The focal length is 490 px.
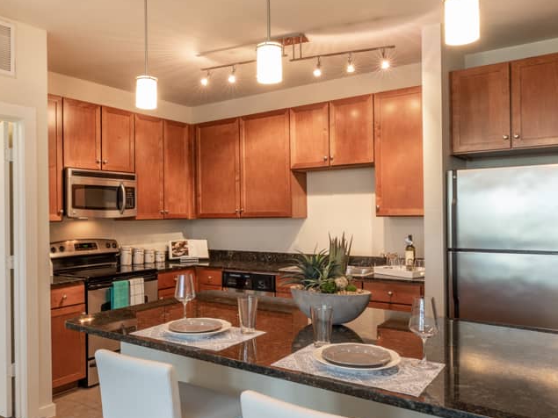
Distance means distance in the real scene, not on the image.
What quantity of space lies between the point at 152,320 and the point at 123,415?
471 mm

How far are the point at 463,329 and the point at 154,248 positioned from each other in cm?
368

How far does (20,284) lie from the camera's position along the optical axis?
3.09 m

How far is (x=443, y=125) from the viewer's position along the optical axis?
10.9 ft

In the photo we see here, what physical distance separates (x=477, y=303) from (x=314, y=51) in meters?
2.11

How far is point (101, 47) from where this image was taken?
3.47 metres

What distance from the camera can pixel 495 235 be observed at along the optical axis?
306 cm

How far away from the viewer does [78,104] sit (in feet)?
12.9

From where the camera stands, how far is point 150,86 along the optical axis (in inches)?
87.0

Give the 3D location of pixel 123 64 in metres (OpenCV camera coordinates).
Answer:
(-1.24, -1.15, 3.87)

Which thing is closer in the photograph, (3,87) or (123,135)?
(3,87)

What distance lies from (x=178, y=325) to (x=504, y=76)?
2.67 metres

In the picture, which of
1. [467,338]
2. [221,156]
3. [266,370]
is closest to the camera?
[266,370]

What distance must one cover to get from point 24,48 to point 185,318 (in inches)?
84.2

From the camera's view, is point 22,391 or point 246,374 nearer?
point 246,374

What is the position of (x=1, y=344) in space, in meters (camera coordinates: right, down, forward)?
(-1.79, 0.87, 3.10)

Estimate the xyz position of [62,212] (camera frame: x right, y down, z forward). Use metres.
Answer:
(-1.73, 0.02, 3.88)

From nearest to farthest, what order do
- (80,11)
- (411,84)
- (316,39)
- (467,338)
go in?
1. (467,338)
2. (80,11)
3. (316,39)
4. (411,84)

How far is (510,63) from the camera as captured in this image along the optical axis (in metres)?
3.26

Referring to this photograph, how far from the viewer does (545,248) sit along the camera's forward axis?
2.92 m

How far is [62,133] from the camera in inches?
150

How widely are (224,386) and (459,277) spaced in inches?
69.9
